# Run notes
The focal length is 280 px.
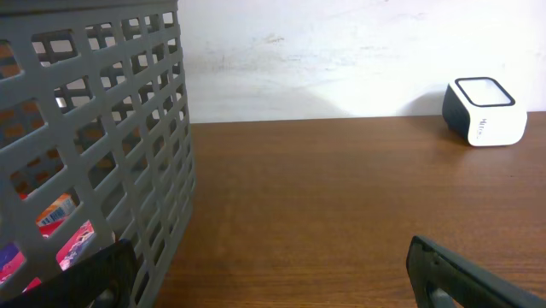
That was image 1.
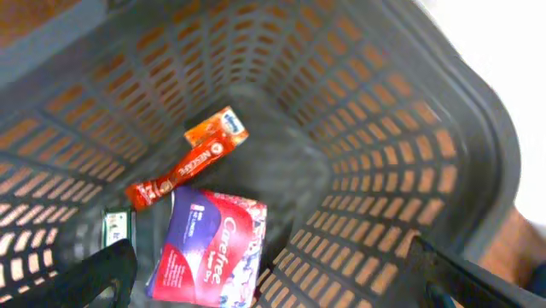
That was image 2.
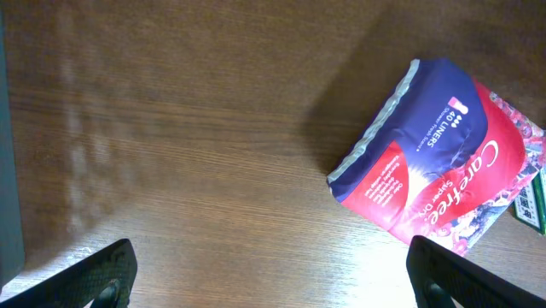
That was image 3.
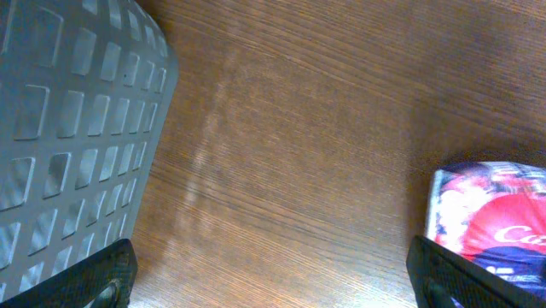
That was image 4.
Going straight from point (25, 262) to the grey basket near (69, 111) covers 9.2 centimetres.
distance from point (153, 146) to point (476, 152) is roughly 31.9 centimetres
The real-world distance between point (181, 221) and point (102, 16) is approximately 21.3 centimetres.
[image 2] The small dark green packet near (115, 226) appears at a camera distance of 34.0 centimetres.
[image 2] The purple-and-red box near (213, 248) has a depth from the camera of 33.0 centimetres.
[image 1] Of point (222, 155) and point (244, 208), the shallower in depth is point (244, 208).
